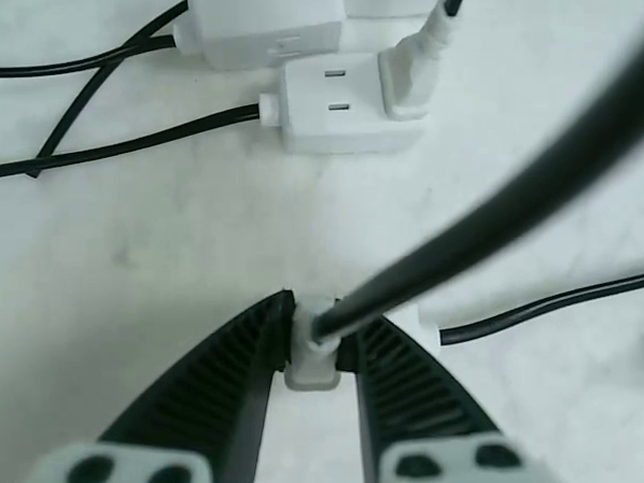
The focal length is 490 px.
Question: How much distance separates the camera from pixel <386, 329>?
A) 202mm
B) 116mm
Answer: B)

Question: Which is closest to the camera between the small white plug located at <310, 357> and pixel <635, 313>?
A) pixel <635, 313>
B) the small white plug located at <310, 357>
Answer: B)

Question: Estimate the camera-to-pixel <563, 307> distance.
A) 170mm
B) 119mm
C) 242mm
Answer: A)

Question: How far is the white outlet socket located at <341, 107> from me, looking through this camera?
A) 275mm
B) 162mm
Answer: B)

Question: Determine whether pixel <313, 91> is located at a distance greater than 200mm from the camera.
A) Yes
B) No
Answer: B)

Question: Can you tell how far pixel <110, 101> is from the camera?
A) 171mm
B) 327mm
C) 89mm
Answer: A)

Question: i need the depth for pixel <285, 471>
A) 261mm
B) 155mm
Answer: B)

